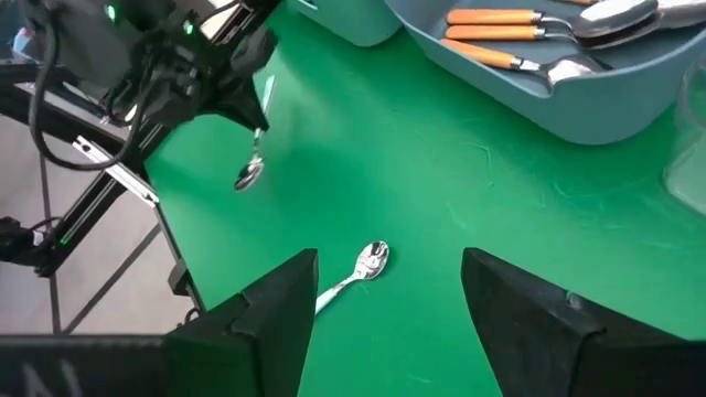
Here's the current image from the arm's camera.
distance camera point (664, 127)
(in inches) 10.6
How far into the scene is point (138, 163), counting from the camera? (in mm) 613
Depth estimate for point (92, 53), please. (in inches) 11.0
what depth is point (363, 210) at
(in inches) 14.8
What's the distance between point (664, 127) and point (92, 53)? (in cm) 44.7
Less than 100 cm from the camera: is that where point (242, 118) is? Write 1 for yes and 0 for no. 1
